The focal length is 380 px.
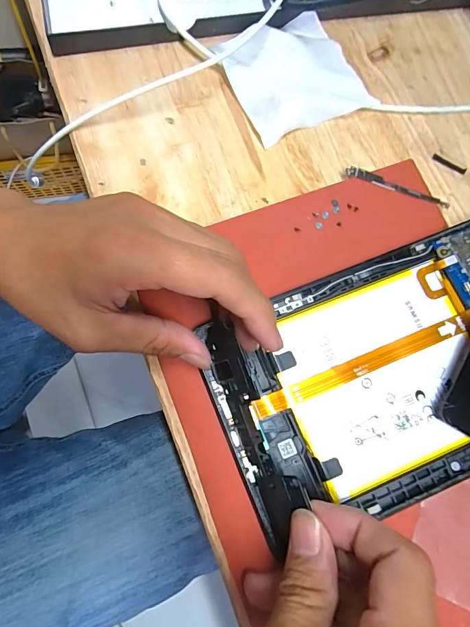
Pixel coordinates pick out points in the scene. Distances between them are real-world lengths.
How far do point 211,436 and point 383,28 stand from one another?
12.15 inches

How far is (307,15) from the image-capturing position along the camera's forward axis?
26.0 centimetres

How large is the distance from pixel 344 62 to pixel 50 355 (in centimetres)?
34.5

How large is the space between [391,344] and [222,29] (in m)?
0.237

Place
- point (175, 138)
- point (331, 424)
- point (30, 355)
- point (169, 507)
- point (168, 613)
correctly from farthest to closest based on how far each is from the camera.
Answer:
point (168, 613) > point (30, 355) > point (169, 507) > point (175, 138) > point (331, 424)

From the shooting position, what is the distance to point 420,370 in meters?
0.228

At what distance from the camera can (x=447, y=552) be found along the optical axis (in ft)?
0.713

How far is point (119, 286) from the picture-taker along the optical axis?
0.482 ft

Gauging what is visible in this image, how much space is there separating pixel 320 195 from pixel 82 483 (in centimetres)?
26.4

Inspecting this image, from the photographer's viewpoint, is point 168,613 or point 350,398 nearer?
point 350,398

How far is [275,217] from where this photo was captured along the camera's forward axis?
0.233m

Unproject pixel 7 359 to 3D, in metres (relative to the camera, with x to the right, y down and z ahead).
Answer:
(-0.212, 0.042, 0.329)

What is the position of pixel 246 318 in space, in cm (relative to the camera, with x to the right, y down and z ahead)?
(0.3, 0.1, 16.0)

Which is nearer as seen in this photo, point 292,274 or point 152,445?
point 292,274

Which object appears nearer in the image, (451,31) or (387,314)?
(387,314)

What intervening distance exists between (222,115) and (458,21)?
19.7 cm

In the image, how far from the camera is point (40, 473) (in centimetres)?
29.9

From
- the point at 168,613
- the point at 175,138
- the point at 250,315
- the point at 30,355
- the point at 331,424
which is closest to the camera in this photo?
the point at 250,315

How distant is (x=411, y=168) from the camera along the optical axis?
25.7cm

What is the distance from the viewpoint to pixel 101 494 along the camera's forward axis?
0.273 metres

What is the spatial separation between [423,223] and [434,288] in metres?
0.043

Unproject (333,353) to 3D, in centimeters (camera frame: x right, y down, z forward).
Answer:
(5.2, 2.1, 22.2)

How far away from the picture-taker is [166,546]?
10.44 inches
